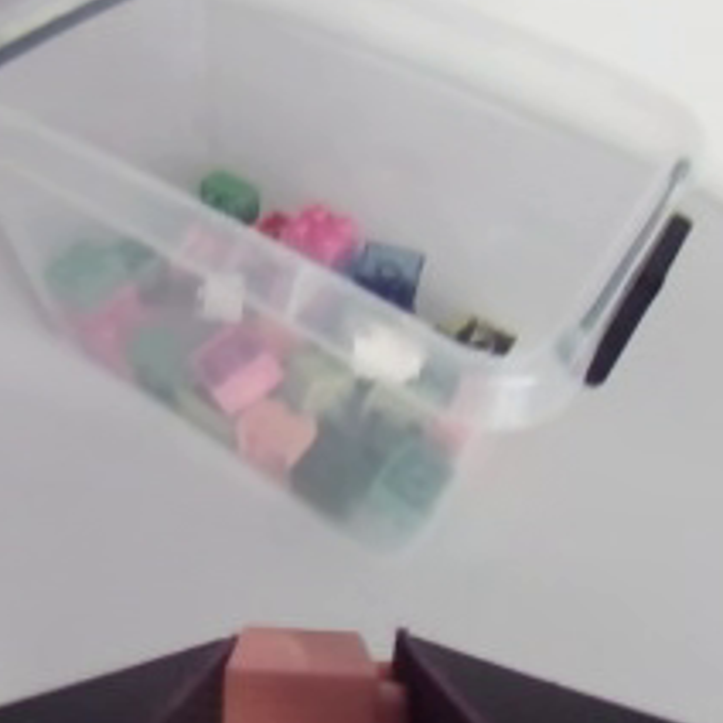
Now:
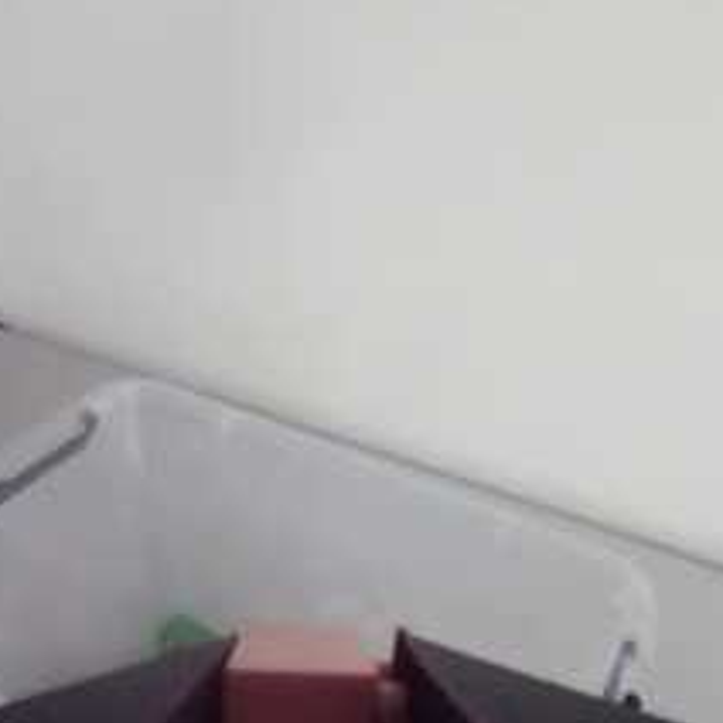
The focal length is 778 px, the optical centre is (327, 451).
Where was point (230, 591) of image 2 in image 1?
[277, 158]
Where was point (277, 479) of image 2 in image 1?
[343, 19]
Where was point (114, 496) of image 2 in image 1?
[171, 45]
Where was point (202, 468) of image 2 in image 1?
[266, 15]
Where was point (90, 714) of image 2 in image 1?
on the gripper
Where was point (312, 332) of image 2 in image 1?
out of view
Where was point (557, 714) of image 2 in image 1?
on the gripper
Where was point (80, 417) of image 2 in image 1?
out of view
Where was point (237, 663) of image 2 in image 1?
on the gripper
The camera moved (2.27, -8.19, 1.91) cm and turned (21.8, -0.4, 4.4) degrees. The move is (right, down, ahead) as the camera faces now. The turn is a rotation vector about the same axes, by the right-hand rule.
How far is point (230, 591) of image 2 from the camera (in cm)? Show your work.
In image 1: (277, 158)
Lens distortion: too large to triangulate
Estimated depth ≈ 42.2 cm
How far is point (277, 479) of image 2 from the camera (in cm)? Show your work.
In image 1: (343, 19)
Lens distortion: too large to triangulate
Estimated depth ≈ 36.2 cm
